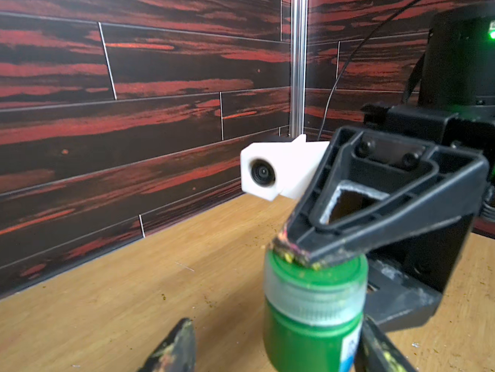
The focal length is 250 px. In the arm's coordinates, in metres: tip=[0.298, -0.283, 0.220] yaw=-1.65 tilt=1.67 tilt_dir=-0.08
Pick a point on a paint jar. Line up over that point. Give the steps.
Paint jar: pixel (309, 339)
Going straight down, the gripper lands at: (269, 328)
Offset right in the image ~ 0.013 m
Offset up in the image ~ -0.014 m
Image right, in the arm's axes = (cos(yaw), sin(yaw)) = (cos(-1.65), sin(-1.65)) = (-0.079, -0.997)
Image up, in the arm's axes = (-sin(yaw), cos(yaw)) = (0.997, -0.079)
Move = offset right * image right + offset up * image up = 0.013 * (-0.079, -0.997) + (-0.014) * (0.997, -0.079) = (-0.015, -0.012) m
New position = tip + move = (0.298, -0.283) + (-0.015, -0.012) = (0.283, -0.295) m
Distance to move = sqrt((-0.015)**2 + (-0.012)**2) = 0.019 m
Lined up before moving (within 0.02 m)? 0.019 < 0.02, so yes
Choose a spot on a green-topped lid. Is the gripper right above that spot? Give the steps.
Green-topped lid: pixel (313, 281)
Going straight down, the gripper lands at: (269, 328)
Offset right in the image ~ 0.015 m
Offset up in the image ~ -0.010 m, after correcting for the viewing angle (in raw pixels, the point is above the landing spot)
Image right, in the arm's axes = (cos(yaw), sin(yaw)) = (cos(-1.65), sin(-1.65)) = (-0.079, -0.997)
Image up, in the arm's axes = (-sin(yaw), cos(yaw)) = (0.997, -0.079)
Move = offset right * image right + offset up * image up = 0.015 * (-0.079, -0.997) + (-0.010) * (0.997, -0.079) = (-0.011, -0.014) m
New position = tip + move = (0.298, -0.283) + (-0.011, -0.014) = (0.287, -0.297) m
Distance to move = sqrt((-0.011)**2 + (-0.014)**2) = 0.018 m
Lined up (within 0.02 m)? 0.018 < 0.02, so yes
